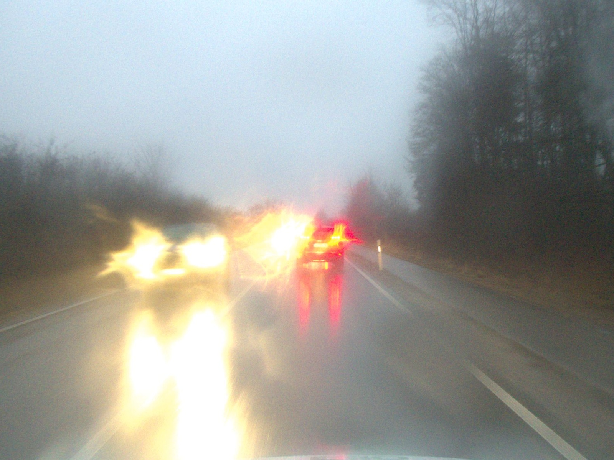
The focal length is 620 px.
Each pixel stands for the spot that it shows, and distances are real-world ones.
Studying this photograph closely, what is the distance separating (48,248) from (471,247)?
33.9m

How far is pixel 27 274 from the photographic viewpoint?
20.2m

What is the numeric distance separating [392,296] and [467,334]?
4291 mm

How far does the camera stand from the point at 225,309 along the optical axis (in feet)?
36.3

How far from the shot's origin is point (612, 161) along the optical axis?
79.1 ft

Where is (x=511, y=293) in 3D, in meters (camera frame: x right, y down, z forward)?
(5.40, 1.61, 16.23)

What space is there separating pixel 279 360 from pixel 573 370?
3552mm

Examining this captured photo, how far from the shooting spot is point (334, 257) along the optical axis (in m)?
21.6

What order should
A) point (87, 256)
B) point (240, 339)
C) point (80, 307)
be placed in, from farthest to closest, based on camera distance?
point (87, 256) → point (80, 307) → point (240, 339)

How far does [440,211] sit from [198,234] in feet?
122

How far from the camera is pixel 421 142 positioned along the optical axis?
34.4m

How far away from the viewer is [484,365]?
22.2ft

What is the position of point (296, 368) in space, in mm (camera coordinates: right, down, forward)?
(-110, 1435, 6760)

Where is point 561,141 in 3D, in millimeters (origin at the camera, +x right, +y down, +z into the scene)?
(10388, -3464, 24972)

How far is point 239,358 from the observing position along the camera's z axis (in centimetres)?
723

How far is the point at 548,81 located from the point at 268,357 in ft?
50.1

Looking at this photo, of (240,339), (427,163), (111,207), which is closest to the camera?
(240,339)

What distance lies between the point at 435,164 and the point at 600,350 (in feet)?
80.4

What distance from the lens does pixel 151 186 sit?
123ft

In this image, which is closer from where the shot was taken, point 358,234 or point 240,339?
point 240,339

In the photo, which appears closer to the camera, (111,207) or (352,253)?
(352,253)

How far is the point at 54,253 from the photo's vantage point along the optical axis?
71.0 feet

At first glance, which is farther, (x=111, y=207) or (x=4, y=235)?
(x=111, y=207)
